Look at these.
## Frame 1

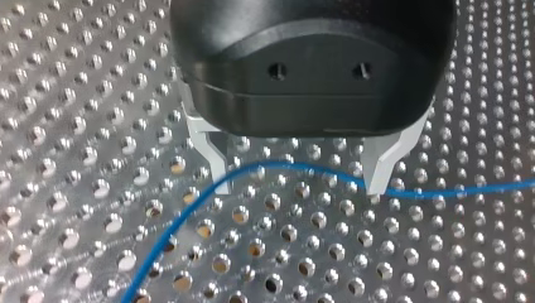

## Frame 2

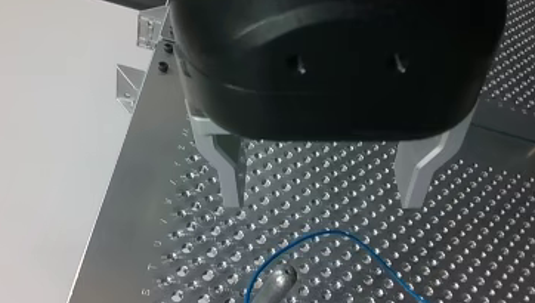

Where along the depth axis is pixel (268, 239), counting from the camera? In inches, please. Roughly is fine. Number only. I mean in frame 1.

8

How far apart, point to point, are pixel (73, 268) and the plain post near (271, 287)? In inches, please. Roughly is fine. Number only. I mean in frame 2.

8

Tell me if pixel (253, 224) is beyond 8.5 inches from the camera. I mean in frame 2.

yes

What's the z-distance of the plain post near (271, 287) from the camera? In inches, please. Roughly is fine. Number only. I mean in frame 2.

8

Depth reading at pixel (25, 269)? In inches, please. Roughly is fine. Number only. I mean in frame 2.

13

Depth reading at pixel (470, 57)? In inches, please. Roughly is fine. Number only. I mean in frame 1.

12

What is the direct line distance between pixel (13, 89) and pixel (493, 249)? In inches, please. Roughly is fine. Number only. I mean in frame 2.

20

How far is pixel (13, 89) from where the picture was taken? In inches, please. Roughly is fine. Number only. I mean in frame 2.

18

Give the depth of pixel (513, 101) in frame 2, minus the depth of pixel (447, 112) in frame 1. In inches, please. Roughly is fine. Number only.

14

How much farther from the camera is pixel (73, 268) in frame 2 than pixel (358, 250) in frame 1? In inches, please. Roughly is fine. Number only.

5

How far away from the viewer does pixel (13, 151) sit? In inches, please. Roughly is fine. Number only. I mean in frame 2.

15

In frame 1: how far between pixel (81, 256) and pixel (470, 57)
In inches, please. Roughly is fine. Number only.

12

